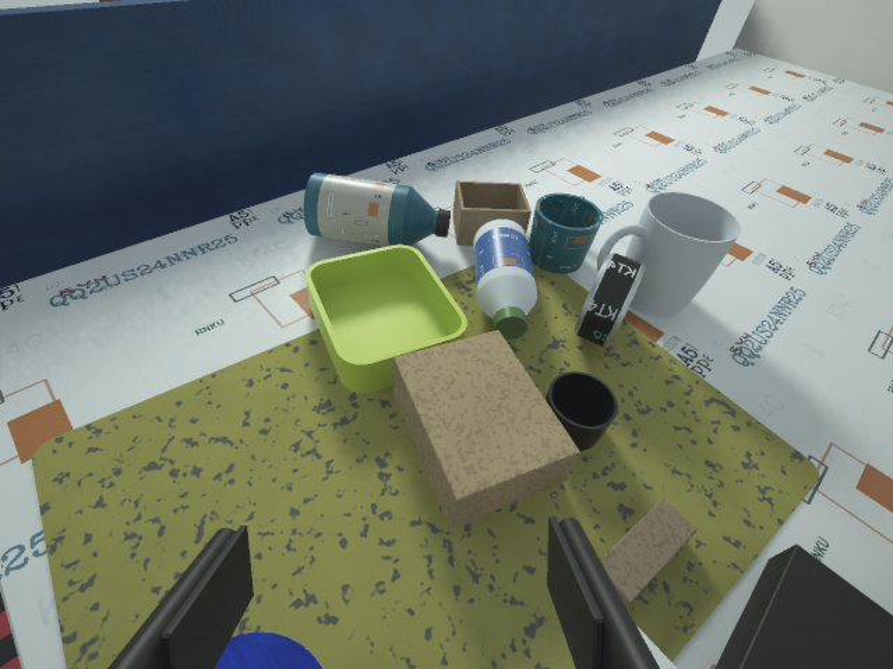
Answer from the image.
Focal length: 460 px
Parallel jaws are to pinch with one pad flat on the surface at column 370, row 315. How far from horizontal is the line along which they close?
90°
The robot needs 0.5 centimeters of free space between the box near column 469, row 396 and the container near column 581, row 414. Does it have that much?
yes
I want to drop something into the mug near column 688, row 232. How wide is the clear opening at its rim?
8.4 centimeters
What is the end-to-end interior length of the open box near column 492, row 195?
7.3 centimeters
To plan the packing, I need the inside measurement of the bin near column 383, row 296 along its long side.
13.0 centimeters
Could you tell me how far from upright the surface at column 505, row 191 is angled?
2°
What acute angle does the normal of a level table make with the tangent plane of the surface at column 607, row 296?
41°
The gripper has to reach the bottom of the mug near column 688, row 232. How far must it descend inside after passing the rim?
9.9 centimeters
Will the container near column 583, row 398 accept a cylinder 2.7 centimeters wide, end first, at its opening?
yes
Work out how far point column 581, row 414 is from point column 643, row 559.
12.3 centimeters
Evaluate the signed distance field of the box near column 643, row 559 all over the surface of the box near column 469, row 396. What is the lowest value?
5.3 centimeters
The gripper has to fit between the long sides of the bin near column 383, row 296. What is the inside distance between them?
10.8 centimeters
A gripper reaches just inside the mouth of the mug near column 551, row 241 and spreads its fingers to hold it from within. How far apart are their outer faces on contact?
6.6 centimeters
